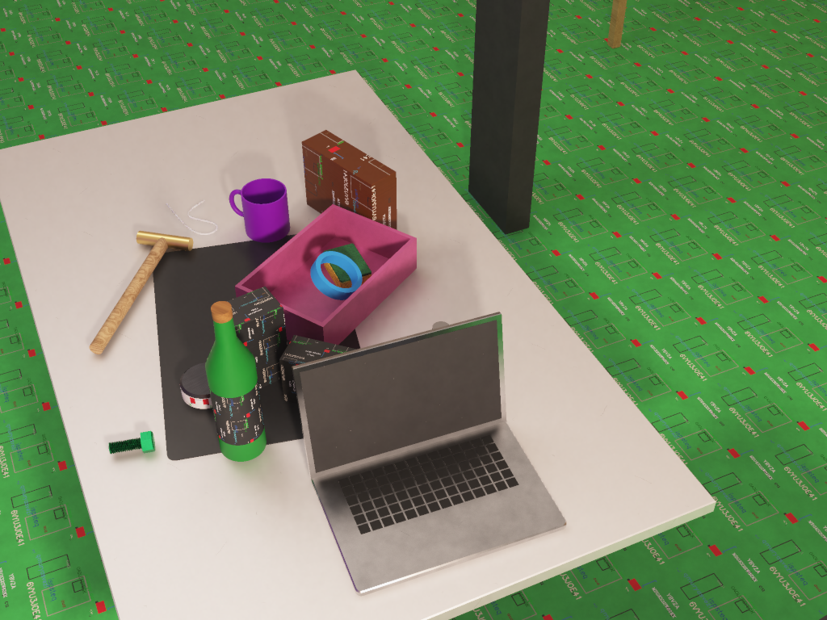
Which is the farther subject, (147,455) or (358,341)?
(358,341)

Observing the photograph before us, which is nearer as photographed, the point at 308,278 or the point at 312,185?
the point at 308,278

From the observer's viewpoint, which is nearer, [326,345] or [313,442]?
[313,442]

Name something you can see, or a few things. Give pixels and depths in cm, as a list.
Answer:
- bolt [135,444]: 172.3 cm
- mug [261,215]: 209.9 cm

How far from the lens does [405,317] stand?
198.0 centimetres

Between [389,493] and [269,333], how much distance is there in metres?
0.342

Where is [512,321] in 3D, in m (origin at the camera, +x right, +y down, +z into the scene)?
(0.184, 0.022, 1.971)

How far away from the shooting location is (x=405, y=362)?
1.644 m

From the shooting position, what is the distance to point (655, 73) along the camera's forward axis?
3.875 meters

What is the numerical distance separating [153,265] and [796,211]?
207.2 cm

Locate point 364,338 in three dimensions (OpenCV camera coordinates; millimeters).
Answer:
(-89, 52, 1937)

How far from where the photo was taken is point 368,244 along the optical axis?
6.924 feet

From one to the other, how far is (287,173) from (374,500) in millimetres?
932

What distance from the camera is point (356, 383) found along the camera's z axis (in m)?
1.628

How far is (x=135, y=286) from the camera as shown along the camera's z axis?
2.006m

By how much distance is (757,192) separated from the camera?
3324 mm

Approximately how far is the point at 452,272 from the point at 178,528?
0.751 meters

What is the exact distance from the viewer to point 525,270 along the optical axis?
3.042 meters
